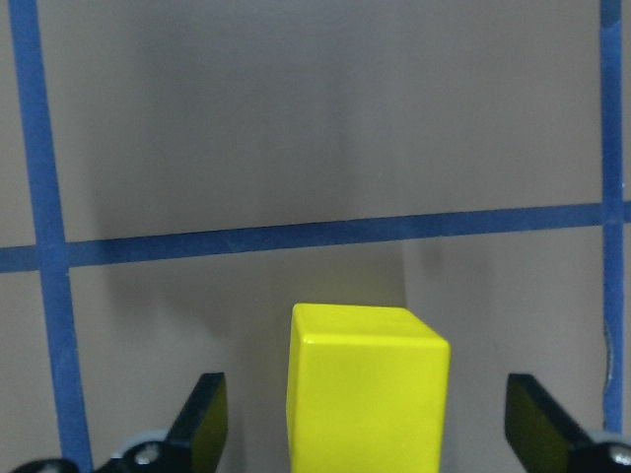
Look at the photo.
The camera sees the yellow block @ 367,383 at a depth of 15.6 centimeters.
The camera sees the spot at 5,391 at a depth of 19.1 centimeters.
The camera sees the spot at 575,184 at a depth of 20.8 centimeters.
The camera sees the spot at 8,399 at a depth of 19.1 centimeters.
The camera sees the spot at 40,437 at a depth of 19.5 centimeters.
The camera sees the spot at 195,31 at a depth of 18.3 centimeters.
